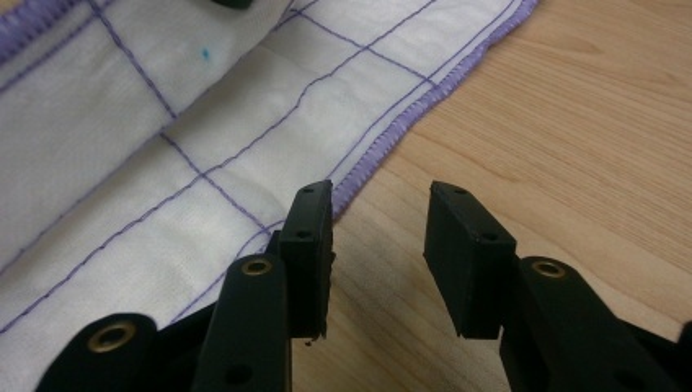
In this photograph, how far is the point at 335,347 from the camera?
10.4 cm

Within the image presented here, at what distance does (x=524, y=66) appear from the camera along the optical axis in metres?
0.165

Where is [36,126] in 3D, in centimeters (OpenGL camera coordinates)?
(-12.0, 2.7, -13.7)

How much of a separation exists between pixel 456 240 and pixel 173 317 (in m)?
0.085

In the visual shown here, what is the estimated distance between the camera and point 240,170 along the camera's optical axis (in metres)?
0.135

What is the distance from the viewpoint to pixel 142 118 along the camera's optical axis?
0.478ft

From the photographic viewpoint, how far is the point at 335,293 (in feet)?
0.368

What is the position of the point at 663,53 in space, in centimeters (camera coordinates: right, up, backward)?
(15.4, 6.9, -17.0)

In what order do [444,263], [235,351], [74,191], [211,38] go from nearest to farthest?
[235,351] → [444,263] → [74,191] → [211,38]

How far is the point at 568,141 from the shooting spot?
14.4 cm

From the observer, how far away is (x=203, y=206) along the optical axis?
0.127m

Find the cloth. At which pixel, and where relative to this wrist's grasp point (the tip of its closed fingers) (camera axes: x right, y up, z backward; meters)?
(164, 164), offset (-0.079, 0.019, -0.024)

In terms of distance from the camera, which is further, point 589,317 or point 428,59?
point 428,59

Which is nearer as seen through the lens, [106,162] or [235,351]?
[235,351]

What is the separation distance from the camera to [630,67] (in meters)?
0.165

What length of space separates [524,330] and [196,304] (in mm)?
91

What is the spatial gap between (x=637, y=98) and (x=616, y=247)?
0.079 meters

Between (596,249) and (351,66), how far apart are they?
0.121 metres
